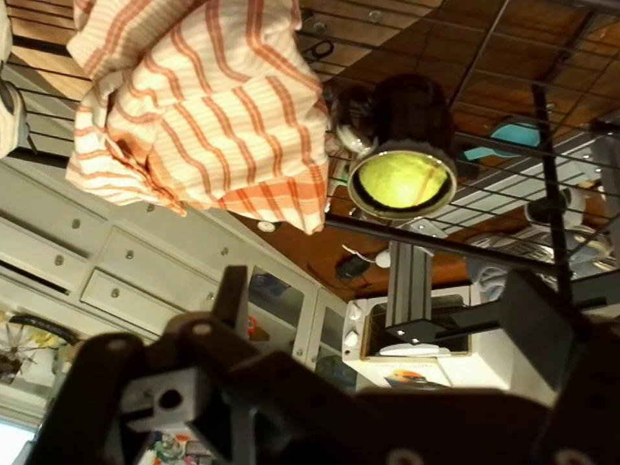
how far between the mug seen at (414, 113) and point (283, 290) Close to 245.1cm.
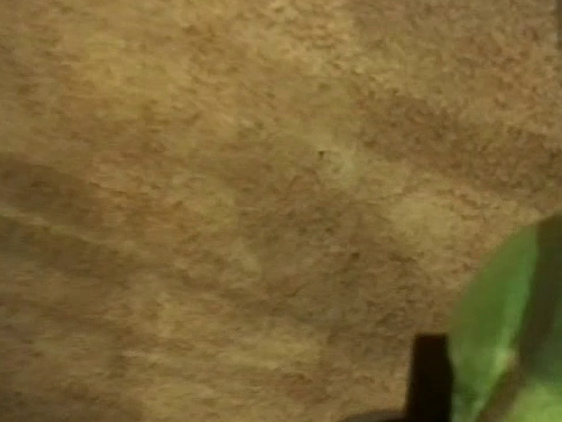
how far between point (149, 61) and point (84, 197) Close to 5.6cm.
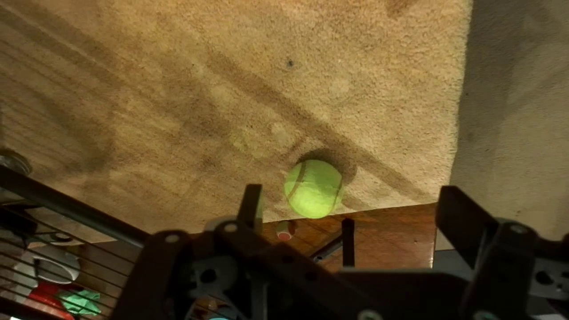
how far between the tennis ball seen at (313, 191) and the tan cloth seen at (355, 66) Close to 12.4cm.
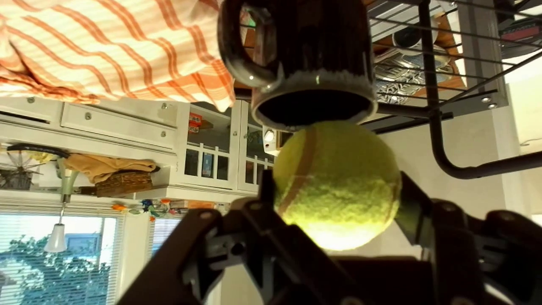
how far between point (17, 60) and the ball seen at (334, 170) Close to 28.1cm.
